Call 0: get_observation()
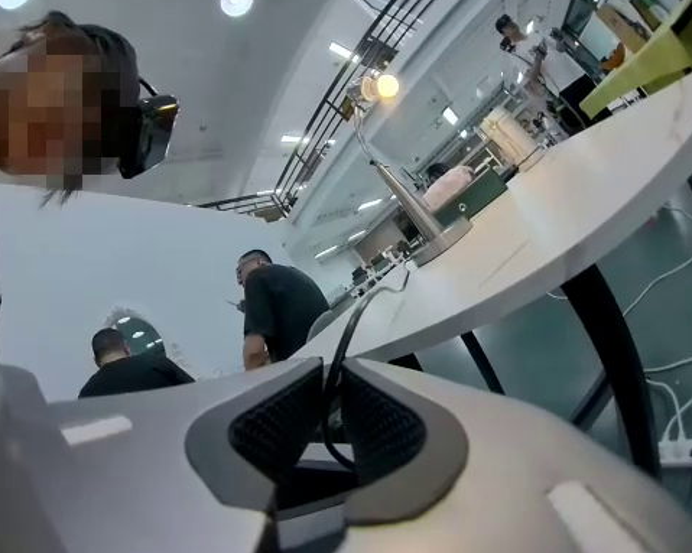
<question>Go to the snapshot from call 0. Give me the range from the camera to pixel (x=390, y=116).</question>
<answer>8.5ft</answer>
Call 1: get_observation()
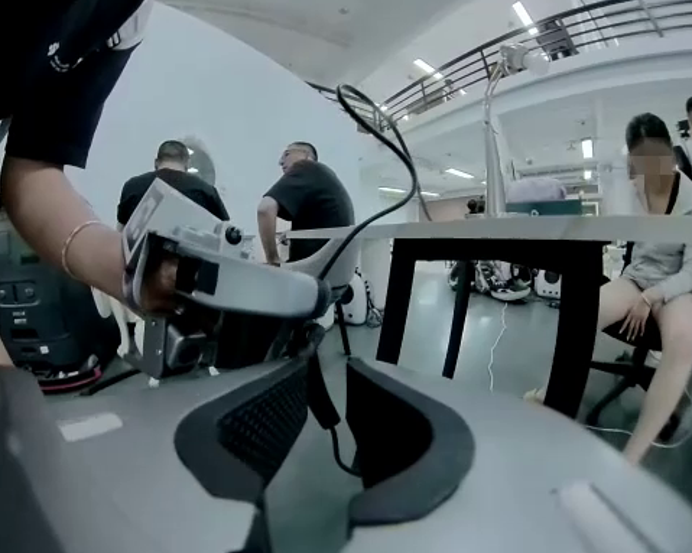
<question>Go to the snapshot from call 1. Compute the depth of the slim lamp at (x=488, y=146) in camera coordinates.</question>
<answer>1.3ft</answer>
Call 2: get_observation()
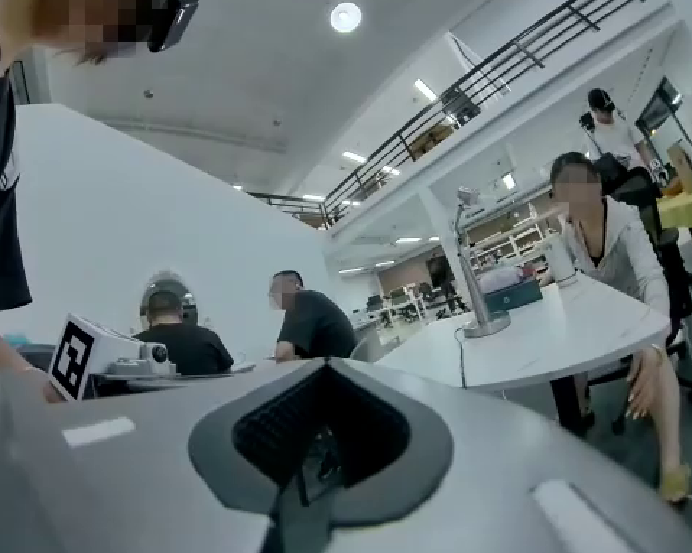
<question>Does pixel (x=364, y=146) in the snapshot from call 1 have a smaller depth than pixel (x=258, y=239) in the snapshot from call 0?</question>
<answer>No</answer>
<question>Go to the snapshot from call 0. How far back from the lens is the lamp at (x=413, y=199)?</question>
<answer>1.4ft</answer>
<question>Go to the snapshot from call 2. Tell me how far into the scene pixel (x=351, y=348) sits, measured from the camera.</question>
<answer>3.4ft</answer>
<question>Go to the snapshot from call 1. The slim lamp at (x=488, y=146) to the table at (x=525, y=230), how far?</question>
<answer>1.3ft</answer>
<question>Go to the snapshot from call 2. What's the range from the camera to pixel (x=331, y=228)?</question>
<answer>15.4ft</answer>
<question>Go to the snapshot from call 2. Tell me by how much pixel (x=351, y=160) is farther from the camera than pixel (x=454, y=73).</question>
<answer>8.6ft</answer>
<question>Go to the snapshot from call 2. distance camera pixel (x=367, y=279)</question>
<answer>25.3ft</answer>
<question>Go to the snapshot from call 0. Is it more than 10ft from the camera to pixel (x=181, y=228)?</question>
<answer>No</answer>
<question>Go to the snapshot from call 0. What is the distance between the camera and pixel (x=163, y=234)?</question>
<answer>5.3ft</answer>
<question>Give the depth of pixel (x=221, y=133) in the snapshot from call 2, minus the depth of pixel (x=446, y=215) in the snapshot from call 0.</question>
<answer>11.9ft</answer>
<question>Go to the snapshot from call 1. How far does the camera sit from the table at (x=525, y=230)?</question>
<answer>0.4ft</answer>
